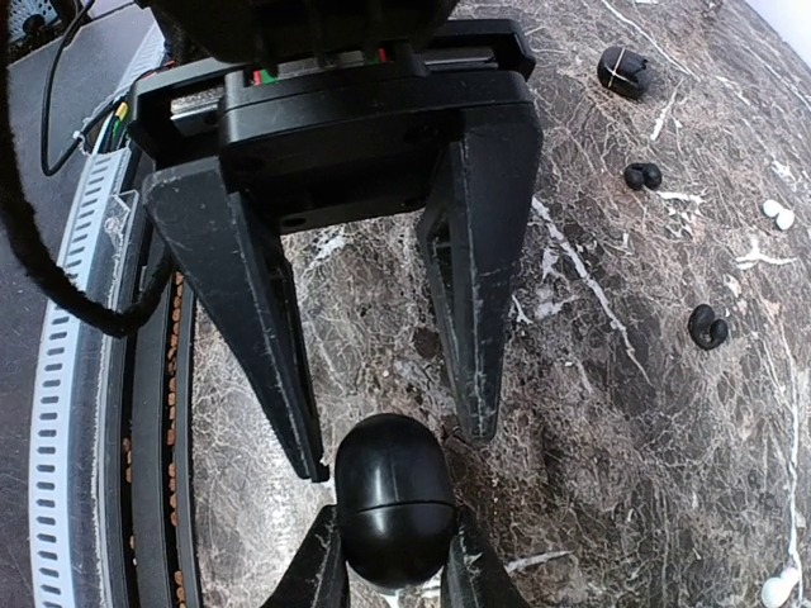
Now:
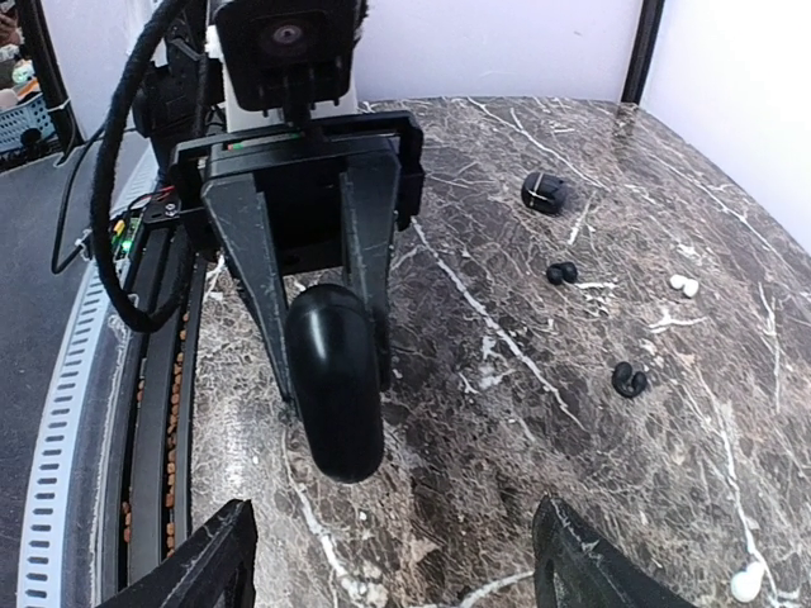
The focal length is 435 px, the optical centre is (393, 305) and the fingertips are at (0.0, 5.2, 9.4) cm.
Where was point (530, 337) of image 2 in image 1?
[600, 255]
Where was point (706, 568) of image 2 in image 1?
[744, 565]
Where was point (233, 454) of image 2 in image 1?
[238, 386]
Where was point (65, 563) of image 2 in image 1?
[70, 507]
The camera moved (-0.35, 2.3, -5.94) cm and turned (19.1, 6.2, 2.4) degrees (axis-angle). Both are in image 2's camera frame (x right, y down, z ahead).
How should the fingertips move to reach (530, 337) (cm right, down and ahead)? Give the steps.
In image 1: (600, 255)
Lens distortion: too large to triangulate
Depth ≈ 29.9 cm
Right of the camera ≈ 9.8 cm
Down from the camera ≈ 2.3 cm
Offset = (right, down, depth) − fingertips = (9.8, 2.3, 29.9) − (0.0, 5.2, 9.4) = (9.8, -2.9, 20.5) cm
Is that point where the fingertips would close? no
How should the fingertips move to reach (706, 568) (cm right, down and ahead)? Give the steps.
In image 1: (744, 565)
Lens distortion: too large to triangulate
Depth ≈ 17.8 cm
Right of the camera ≈ 18.6 cm
Down from the camera ≈ 15.6 cm
Offset = (right, down, depth) − fingertips = (18.6, 15.6, 17.8) − (0.0, 5.2, 9.4) = (18.6, 10.4, 8.4) cm
Is that point where the fingertips would close? no
